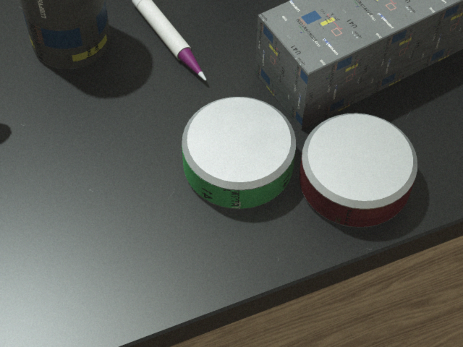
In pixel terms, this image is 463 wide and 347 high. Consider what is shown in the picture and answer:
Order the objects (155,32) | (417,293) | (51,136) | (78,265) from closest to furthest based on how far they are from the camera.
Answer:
1. (78,265)
2. (51,136)
3. (155,32)
4. (417,293)

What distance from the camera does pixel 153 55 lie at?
74.8cm

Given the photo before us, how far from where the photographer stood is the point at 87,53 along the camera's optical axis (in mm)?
726

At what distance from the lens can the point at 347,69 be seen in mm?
674

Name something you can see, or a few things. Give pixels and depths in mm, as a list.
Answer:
- marker (168,34): 743 mm

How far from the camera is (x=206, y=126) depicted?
66.5 centimetres

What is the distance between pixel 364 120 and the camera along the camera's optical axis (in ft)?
2.195

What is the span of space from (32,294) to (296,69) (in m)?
0.252

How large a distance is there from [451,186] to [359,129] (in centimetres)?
8.5

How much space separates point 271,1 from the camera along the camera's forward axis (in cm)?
78.4

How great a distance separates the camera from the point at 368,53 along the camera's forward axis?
2.210 feet

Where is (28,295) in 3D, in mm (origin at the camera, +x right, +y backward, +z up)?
(-143, -626, -86)

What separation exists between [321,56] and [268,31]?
48 mm

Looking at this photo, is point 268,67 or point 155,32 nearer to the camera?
point 268,67

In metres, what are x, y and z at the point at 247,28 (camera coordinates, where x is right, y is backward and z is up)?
(0.013, -0.766, 0.125)

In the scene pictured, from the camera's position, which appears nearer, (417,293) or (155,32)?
(155,32)

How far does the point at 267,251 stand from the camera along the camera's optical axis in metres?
0.646

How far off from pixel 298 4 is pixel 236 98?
8.7 centimetres
